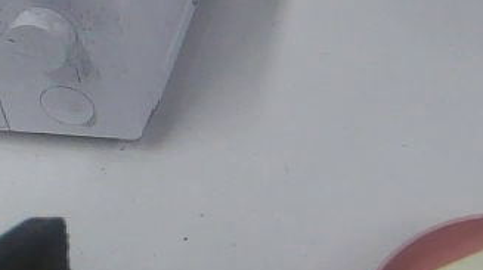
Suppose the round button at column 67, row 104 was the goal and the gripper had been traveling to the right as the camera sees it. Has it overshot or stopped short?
Overshot.

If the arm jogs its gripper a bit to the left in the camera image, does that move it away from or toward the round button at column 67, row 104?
Toward.

